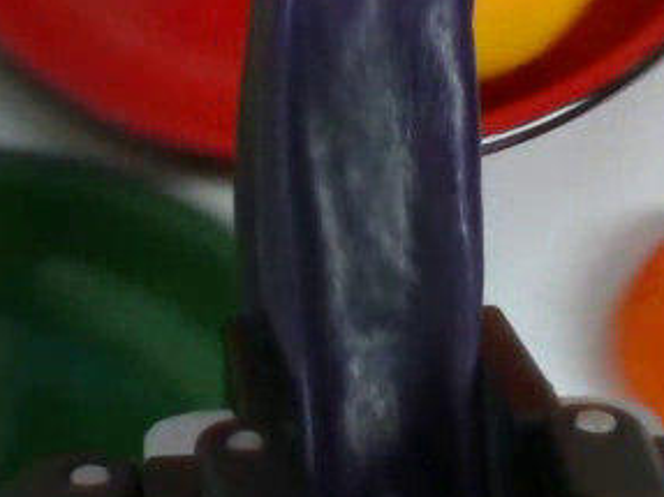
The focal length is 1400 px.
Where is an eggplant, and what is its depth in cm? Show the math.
Position in the image: (364, 209)
Edges: (239, 145), (478, 140)
Size in the image = sqrt((478 - 239)^2 + (145 - 140)^2) = 239 px
True size ≈ 3.0 cm
Depth = focal length * true size / size in the image = 1400 * 3.0 / 239 = 17.6 cm
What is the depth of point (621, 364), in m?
0.341
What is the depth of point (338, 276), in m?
0.169
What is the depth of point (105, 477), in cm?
14.4
